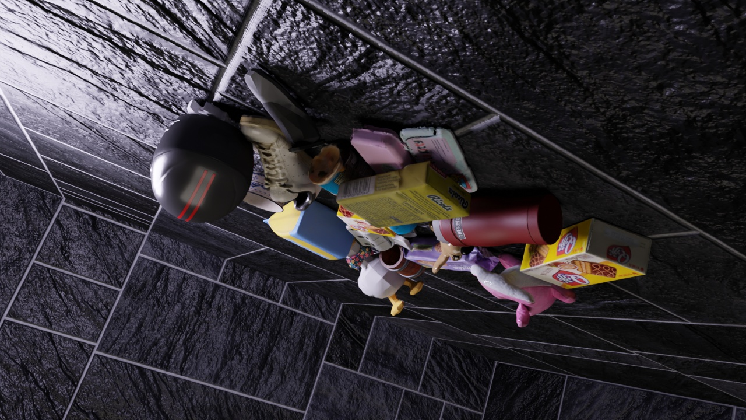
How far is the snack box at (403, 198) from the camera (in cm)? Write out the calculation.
Opposite edges: (338, 204), (462, 188)
Physical span parallel to the image plane ≈ 19.2 cm
Span in the image = √((462 − 338)² + (204 − 188)²) = 125 px
Focal length ≈ 530 px
Depth = focal length × physical span ÷ span in the image = 530 × 19.2 ÷ 125 = 81.4 cm
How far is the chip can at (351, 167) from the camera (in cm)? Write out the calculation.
Opposite edges: (312, 161), (416, 225)
Physical span parallel to the image plane ≈ 21.4 cm
Span in the image = √((416 − 312)² + (225 − 161)²) = 122 px
Depth = focal length × physical span ÷ span in the image = 530 × 21.4 ÷ 122 = 93.0 cm
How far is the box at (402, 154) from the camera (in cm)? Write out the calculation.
Opposite edges: (350, 142), (470, 168)
Physical span parallel to the image plane ≈ 18.6 cm
Span in the image = √((470 − 350)² + (168 − 142)²) = 123 px
Depth = focal length × physical span ÷ span in the image = 530 × 18.6 ÷ 123 = 80.1 cm
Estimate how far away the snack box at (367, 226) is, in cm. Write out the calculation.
Opposite edges: (337, 210), (394, 236)
Physical span parallel to the image plane ≈ 12.9 cm
Span in the image = √((394 − 337)² + (236 − 210)²) = 63 px
Depth = focal length × physical span ÷ span in the image = 530 × 12.9 ÷ 63 = 108.5 cm
